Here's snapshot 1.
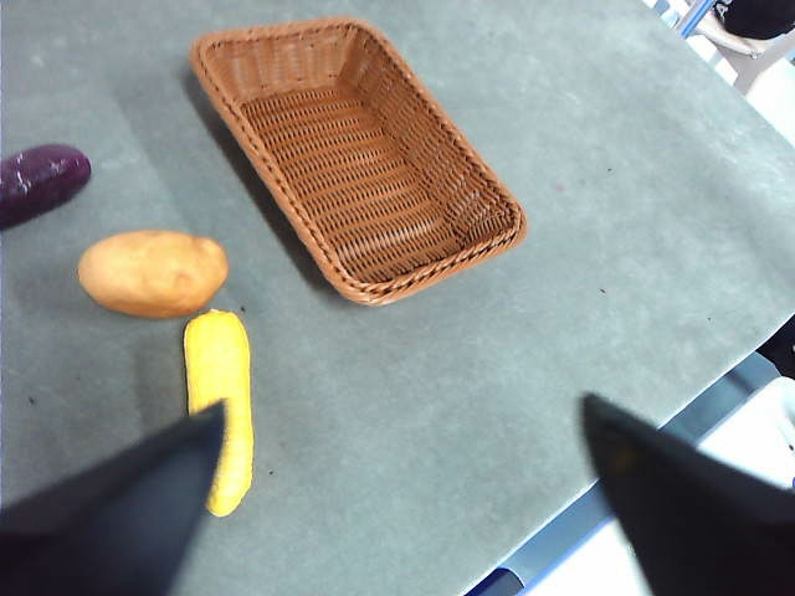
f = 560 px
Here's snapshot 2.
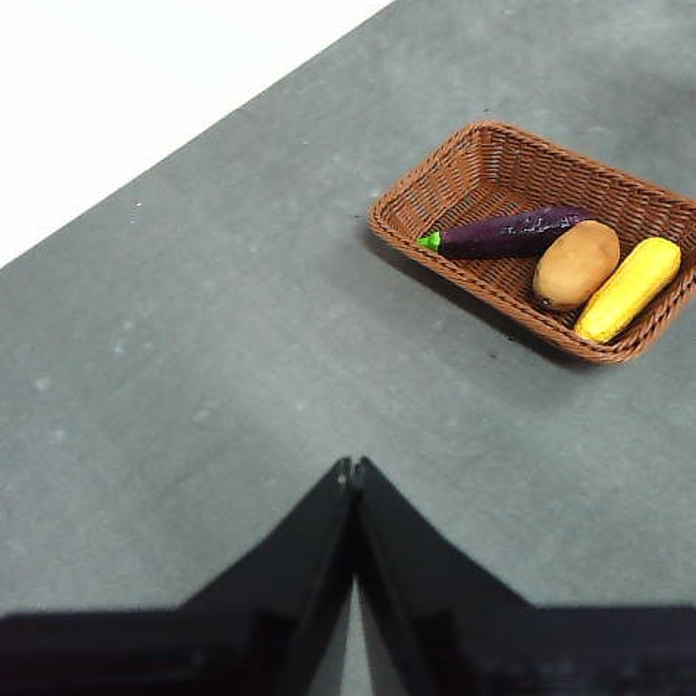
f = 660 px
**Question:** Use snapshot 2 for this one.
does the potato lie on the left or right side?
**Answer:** Right.

